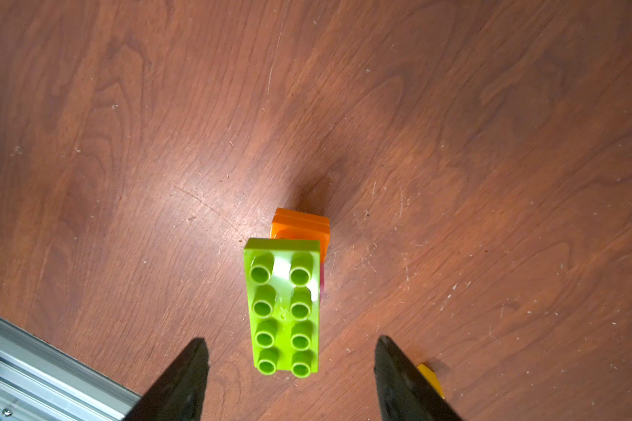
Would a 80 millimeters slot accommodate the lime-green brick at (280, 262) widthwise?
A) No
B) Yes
B
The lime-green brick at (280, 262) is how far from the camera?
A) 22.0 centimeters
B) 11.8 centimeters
B
